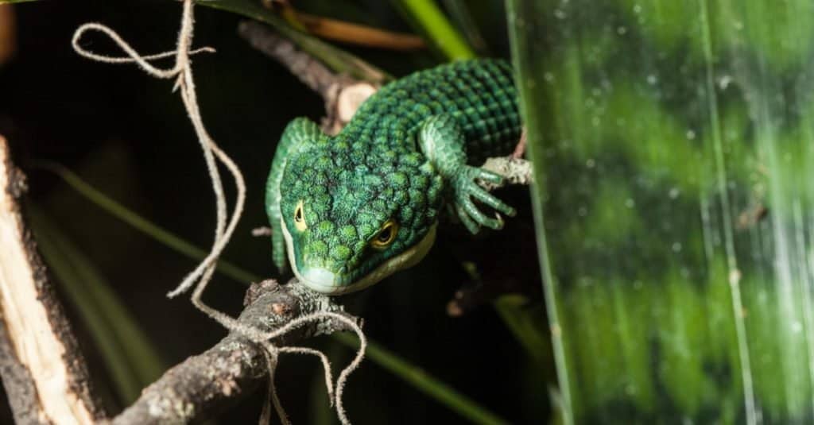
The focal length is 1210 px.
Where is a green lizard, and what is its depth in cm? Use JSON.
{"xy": [391, 174], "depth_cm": 16.9}
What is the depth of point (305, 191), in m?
0.17
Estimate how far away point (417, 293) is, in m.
0.23
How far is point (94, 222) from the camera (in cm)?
22.4
